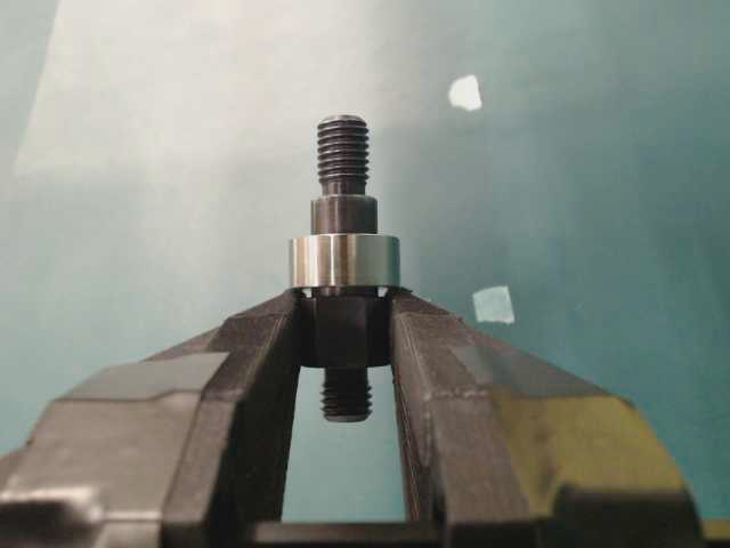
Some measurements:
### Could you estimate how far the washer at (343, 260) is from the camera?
15.1 centimeters

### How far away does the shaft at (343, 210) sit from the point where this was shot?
15.4 centimeters

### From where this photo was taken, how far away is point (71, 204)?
24.1 centimeters

